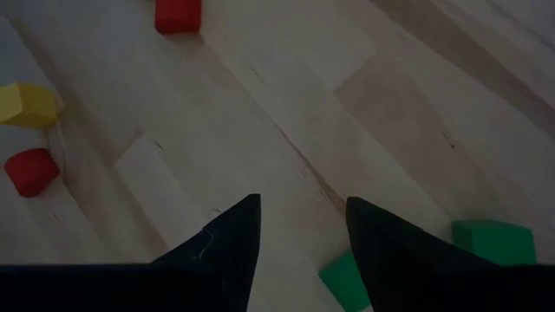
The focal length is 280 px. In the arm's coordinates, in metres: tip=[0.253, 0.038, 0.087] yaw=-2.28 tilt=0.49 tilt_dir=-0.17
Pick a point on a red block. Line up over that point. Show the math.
Red block: pixel (31, 169)
Where the gripper would land: (330, 190)
Offset right in the image ≈ -0.259 m
Offset up in the image ≈ 0.015 m
Image right, in the arm's axes = (cos(yaw), sin(yaw)) = (cos(-2.28), sin(-2.28)) = (-0.651, -0.759)
Image up, in the arm's axes = (-sin(yaw), cos(yaw)) = (0.759, -0.651)
Move = offset right × image right + offset up × image up = -0.259 × (-0.651, -0.759) + 0.015 × (0.759, -0.651) = (0.180, 0.187) m
Goal = tip + move = (0.253, 0.038) + (0.180, 0.187) = (0.433, 0.225) m
Distance to move = √(0.180² + 0.187²) = 0.260 m
Lined up before the move (within 0.02 m)? 0.260 ≥ 0.02, so no
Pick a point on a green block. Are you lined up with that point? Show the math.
Green block: pixel (498, 241)
Where the gripper would land: (330, 190)
Offset right in the image ≈ 0.094 m
Offset up in the image ≈ -0.025 m
Image right, in the arm's axes = (cos(yaw), sin(yaw)) = (cos(-2.28), sin(-2.28)) = (-0.651, -0.759)
Image up, in the arm's axes = (-sin(yaw), cos(yaw)) = (0.759, -0.651)
Move = offset right × image right + offset up × image up = 0.094 × (-0.651, -0.759) + (-0.025) × (0.759, -0.651) = (-0.080, -0.055) m
Goal = tip + move = (0.253, 0.038) + (-0.080, -0.055) = (0.173, -0.017) m
Distance to move = √((-0.080)² + (-0.055)²) = 0.097 m
Lined up (within 0.02 m)? 0.097 ≥ 0.02, so no
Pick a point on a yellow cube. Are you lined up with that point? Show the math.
Yellow cube: pixel (28, 100)
Where the gripper would land: (330, 190)
Offset right in the image ≈ -0.259 m
Offset up in the image ≈ 0.076 m
Image right, in the arm's axes = (cos(yaw), sin(yaw)) = (cos(-2.28), sin(-2.28)) = (-0.651, -0.759)
Image up, in the arm's axes = (-sin(yaw), cos(yaw)) = (0.759, -0.651)
Move = offset right × image right + offset up × image up = -0.259 × (-0.651, -0.759) + 0.076 × (0.759, -0.651) = (0.226, 0.147) m
Goal = tip + move = (0.253, 0.038) + (0.226, 0.147) = (0.479, 0.185) m
Distance to move = √(0.226² + 0.147²) = 0.270 m
Lined up (within 0.02 m)? 0.270 ≥ 0.02, so no
